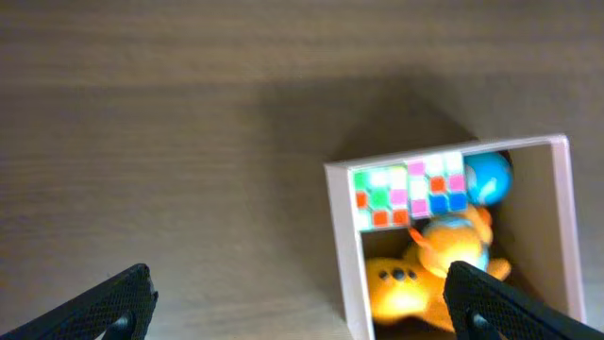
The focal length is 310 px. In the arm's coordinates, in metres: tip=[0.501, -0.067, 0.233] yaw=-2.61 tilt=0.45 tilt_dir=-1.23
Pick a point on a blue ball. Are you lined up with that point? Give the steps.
Blue ball: at (487, 165)
Where the gripper would land: (281, 197)
Gap right in the image ~ 0.196 m
Gap up in the image ~ 0.037 m
Image right, in the arm's axes = (cos(yaw), sin(yaw)) = (cos(-2.61), sin(-2.61)) = (-0.862, -0.507)
Image up, in the arm's axes = (-sin(yaw), cos(yaw)) = (0.507, -0.862)
Move = gap right * image right + gap up * image up = 0.196 * (-0.862, -0.507) + 0.037 * (0.507, -0.862) = (-0.150, -0.131) m
Target = tip + move = (0.501, -0.067) + (-0.150, -0.131) = (0.351, -0.198) m
Length of the move = sqrt((-0.150)**2 + (-0.131)**2) = 0.199 m
Lined up (within 0.02 m)? 0.199 >= 0.02, so no
